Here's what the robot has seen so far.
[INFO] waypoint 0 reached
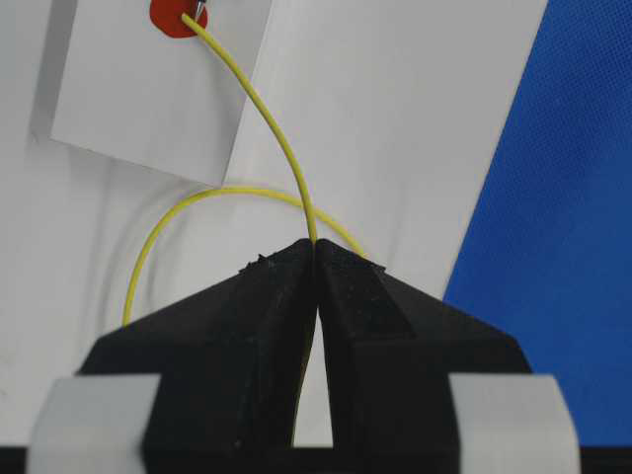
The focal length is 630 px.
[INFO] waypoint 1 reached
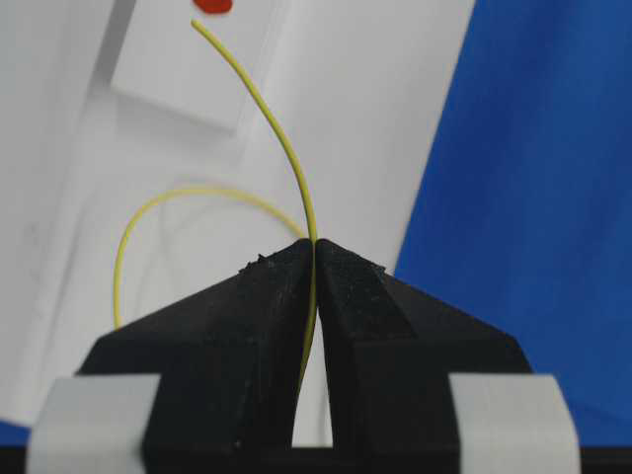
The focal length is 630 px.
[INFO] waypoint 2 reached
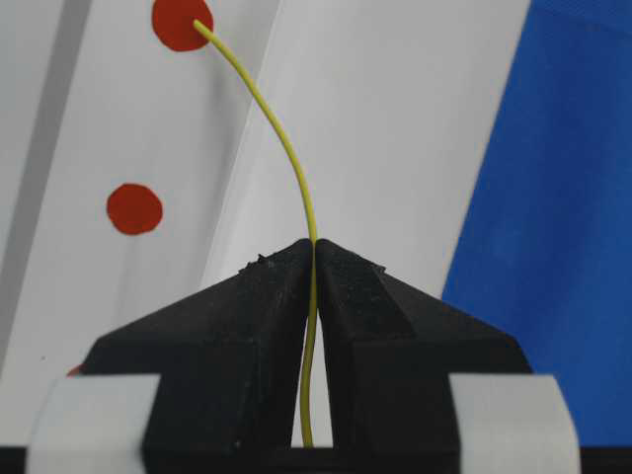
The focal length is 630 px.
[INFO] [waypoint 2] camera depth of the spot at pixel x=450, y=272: 23.8 centimeters
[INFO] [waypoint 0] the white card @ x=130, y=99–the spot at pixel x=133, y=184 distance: 3.5 centimeters
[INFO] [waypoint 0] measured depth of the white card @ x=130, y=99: 19.1 centimeters
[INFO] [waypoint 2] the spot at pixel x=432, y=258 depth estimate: 23.5 centimeters
